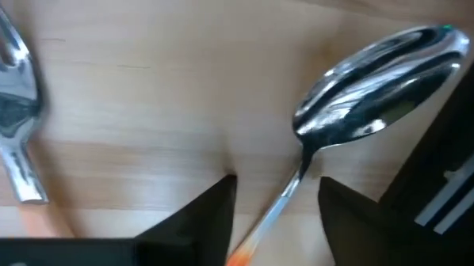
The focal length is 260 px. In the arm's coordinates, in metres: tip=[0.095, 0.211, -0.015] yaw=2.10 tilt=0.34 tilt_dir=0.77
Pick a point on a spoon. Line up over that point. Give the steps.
Spoon: at (376, 88)
Spot straight below the gripper: (271, 176)
Offset right in the picture ≈ 0.029 m
Offset up in the picture ≈ 0.047 m
Picture right, in the arm's axes = (cos(yaw), sin(yaw)) = (cos(2.10), sin(2.10)) = (-0.505, 0.863)
Picture up, in the arm's axes = (-sin(yaw), cos(yaw)) = (-0.863, -0.505)
Move = offset right · picture right + offset up · picture up = 0.029 · (-0.505, 0.863) + 0.047 · (-0.863, -0.505) = (-0.055, 0.001) m
Target = tip + move = (0.095, 0.211) + (-0.055, 0.001) = (0.040, 0.212) m
Distance to move = √((-0.055)² + 0.001²) = 0.055 m
Lined up to begin with (within 0.02 m)? 0.055 ≥ 0.02, so no
